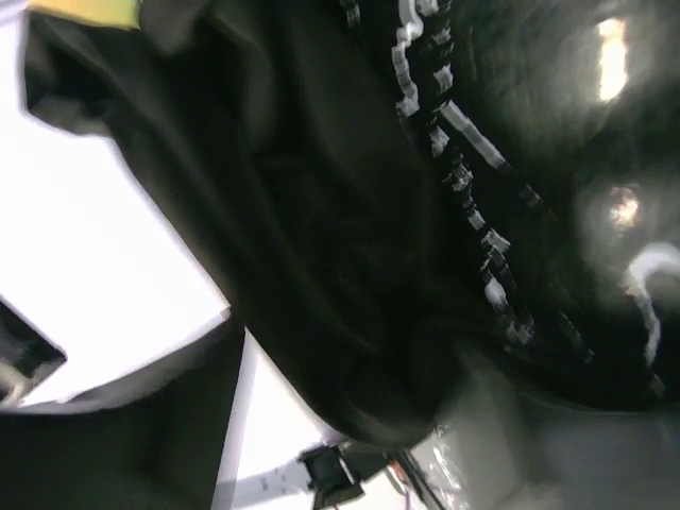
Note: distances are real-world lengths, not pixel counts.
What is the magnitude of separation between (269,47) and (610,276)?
8.6 centimetres

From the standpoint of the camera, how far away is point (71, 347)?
73.9 cm

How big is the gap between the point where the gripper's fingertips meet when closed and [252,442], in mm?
895

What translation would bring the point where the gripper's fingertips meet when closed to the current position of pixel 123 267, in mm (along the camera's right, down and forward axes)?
(-387, -6, 579)

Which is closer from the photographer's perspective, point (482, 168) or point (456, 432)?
point (482, 168)

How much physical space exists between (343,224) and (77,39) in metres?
0.086

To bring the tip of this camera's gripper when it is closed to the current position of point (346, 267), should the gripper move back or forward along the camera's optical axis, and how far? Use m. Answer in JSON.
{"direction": "back", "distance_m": 0.036}

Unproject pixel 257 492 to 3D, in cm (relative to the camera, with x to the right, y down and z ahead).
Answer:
(-12.1, 32.6, 57.7)

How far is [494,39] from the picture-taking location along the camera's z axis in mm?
66

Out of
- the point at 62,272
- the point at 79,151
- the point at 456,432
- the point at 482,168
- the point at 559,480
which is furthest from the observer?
the point at 62,272

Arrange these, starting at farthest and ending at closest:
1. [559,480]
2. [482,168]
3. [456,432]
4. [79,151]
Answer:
[79,151], [456,432], [482,168], [559,480]

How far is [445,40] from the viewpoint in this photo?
76 millimetres

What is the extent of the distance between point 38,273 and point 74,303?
0.074 m

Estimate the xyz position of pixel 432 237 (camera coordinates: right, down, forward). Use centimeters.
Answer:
(2.3, -0.6, 10.8)

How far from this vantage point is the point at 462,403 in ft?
0.336

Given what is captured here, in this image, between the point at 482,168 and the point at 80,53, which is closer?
the point at 482,168

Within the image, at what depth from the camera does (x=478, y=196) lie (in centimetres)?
9.3

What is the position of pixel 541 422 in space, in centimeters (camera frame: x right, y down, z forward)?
(2.9, 2.4, 6.1)

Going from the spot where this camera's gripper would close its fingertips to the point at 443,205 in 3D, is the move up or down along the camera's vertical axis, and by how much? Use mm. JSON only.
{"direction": "up", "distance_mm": 33}

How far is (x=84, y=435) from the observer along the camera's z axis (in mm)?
50

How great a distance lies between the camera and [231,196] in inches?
4.15

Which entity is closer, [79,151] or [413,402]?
[413,402]

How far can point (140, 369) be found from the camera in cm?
8.6

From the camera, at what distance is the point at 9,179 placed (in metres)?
0.621

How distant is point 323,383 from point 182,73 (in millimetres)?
89

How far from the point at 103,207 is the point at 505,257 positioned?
73.6 centimetres
